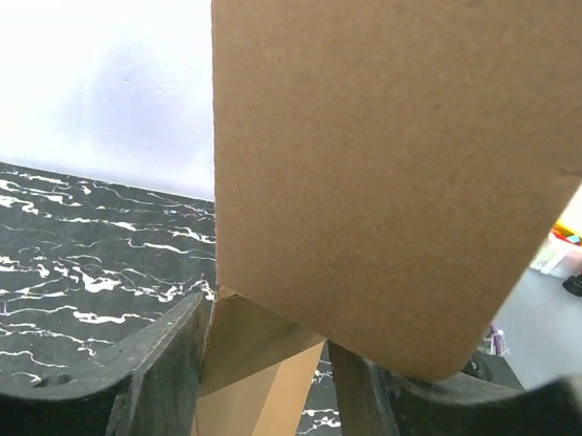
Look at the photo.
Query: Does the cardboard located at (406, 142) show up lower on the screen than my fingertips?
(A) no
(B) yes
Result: (A)
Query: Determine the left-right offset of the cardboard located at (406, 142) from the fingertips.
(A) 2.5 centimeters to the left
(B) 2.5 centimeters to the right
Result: (B)
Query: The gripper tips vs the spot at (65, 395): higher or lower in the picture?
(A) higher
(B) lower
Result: (A)
